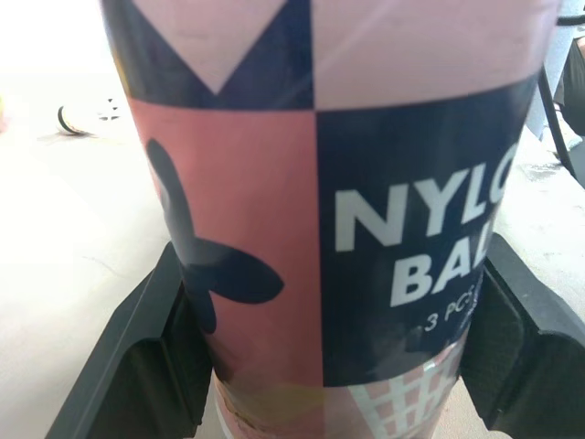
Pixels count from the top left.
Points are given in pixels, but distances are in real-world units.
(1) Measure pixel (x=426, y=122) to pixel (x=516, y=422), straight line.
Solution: 5.4 centimeters
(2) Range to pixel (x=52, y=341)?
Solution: The depth is 11.2 centimeters.
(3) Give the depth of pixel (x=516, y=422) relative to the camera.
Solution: It's roughly 6.1 centimeters from the lens.
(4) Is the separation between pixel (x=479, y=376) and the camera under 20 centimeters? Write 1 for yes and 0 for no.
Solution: 1
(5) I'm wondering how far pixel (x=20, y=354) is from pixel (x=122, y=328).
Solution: 7.8 centimeters or so.
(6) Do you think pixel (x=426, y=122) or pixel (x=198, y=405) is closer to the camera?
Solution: The closer one is pixel (x=426, y=122).
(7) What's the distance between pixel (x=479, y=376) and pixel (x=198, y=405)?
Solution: About 5.3 centimeters, straight-line.
